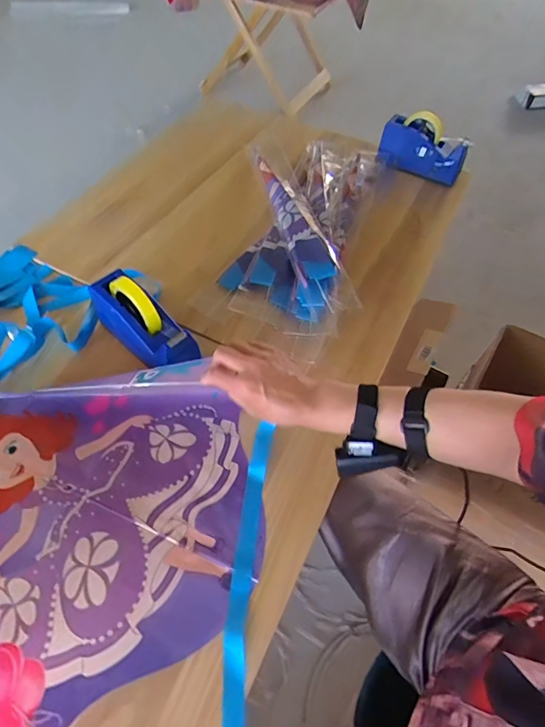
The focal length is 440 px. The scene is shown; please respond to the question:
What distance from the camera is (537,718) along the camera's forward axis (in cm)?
23.1

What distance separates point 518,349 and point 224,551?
74.2cm

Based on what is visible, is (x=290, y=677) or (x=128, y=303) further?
(x=290, y=677)

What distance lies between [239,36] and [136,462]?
2297mm

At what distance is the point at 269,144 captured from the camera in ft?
3.580

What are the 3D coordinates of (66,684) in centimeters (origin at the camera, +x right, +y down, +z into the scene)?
(-22.3, 34.8, 47.3)

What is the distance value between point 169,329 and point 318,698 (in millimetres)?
859

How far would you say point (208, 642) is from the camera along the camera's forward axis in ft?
1.701

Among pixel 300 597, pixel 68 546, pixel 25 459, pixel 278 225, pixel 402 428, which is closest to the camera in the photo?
pixel 402 428

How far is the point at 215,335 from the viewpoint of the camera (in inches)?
31.28

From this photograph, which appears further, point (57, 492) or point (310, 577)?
point (310, 577)

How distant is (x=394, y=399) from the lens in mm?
481

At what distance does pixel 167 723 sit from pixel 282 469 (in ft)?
1.251

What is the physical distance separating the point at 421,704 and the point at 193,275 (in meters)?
0.795

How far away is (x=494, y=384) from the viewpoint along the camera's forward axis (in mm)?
1020

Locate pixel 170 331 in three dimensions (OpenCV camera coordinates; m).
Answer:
(-0.157, -0.049, 0.672)

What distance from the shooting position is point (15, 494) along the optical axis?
1.968 ft

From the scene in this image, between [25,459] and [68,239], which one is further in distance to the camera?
[68,239]

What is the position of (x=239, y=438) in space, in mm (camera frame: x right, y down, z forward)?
(-51, 117, 681)

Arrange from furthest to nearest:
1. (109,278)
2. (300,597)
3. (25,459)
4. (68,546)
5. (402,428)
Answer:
(300,597) → (109,278) → (25,459) → (68,546) → (402,428)

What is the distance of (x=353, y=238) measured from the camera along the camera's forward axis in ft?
3.436

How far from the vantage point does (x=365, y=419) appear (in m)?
0.476

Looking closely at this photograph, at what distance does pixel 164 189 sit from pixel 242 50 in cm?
164.9
